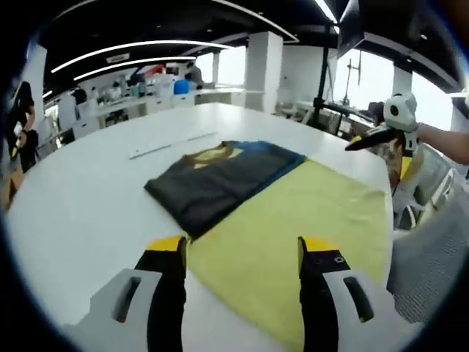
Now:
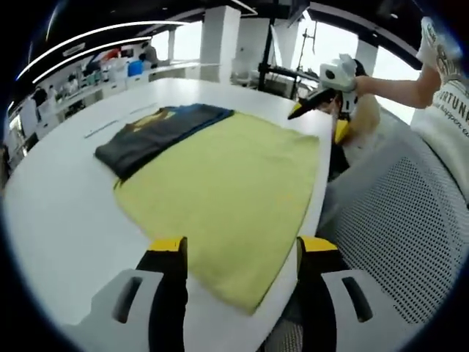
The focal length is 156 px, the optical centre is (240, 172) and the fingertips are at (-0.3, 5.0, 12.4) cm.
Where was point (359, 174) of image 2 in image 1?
[421, 238]
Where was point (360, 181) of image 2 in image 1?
[422, 246]
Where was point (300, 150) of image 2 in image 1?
[371, 209]
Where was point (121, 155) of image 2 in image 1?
[186, 202]
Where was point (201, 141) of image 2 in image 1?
[280, 195]
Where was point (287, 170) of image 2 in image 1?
[366, 235]
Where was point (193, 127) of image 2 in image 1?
[269, 176]
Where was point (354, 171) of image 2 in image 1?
[417, 235]
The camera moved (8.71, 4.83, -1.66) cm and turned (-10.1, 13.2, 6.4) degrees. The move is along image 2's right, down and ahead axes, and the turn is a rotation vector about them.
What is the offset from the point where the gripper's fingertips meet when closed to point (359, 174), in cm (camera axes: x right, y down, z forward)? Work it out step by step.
Match in image 1: (421, 238)
Lens distortion: too large to triangulate
Depth by eye ~ 18.6 cm
Right of the camera ~ 17.9 cm
Down from the camera ~ 0.2 cm
Offset = (right, down, depth) - fingertips = (17.9, 0.2, 18.6) - (-0.3, 5.0, 12.4) = (18.2, -4.8, 6.2) cm
Would closing now pinch that exact spot? no
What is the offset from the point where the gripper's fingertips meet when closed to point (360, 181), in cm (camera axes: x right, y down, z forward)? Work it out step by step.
Match in image 1: (422, 246)
Lens distortion: too large to triangulate
Depth by eye ~ 17.5 cm
Right of the camera ~ 17.1 cm
Down from the camera ~ 1.3 cm
Offset = (right, down, depth) - fingertips = (17.1, 1.3, 17.5) - (-0.3, 5.0, 12.4) = (17.4, -3.7, 5.1) cm
Would closing now pinch that exact spot? no
